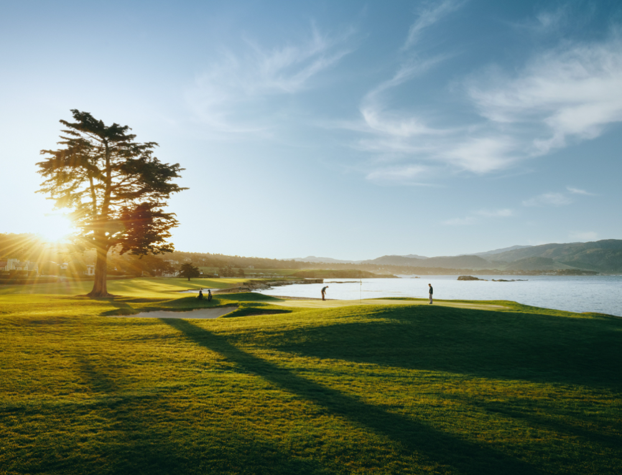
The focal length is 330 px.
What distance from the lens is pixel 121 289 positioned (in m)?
46.6

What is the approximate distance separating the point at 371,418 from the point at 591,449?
13.8 feet

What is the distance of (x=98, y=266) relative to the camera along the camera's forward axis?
33.5 metres

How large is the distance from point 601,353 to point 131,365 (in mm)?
18034

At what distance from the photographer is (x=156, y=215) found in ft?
111

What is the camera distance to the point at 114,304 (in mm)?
25484

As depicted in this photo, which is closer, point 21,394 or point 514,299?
point 21,394

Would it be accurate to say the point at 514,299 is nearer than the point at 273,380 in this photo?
No

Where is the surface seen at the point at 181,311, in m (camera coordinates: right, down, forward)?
(-9.70, 5.56, 25.12)

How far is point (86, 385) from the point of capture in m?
8.62

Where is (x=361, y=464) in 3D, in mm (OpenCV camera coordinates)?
(834, 3770, 5566)

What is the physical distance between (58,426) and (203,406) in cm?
267

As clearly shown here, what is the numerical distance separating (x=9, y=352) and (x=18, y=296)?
77.0ft

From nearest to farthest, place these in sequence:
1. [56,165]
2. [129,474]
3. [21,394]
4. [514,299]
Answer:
[129,474] < [21,394] < [56,165] < [514,299]

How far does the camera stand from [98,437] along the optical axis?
6000 millimetres

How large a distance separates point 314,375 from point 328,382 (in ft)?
2.37

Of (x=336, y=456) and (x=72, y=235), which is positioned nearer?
(x=336, y=456)

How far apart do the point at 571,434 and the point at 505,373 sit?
4680 millimetres

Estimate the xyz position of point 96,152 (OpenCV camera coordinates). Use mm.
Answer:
(-20812, -8252, 32375)

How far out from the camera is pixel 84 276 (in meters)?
69.1

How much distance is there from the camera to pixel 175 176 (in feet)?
114

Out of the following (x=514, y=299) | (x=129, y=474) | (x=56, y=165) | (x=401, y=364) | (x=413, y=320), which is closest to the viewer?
(x=129, y=474)

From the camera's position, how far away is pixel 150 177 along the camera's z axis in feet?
106
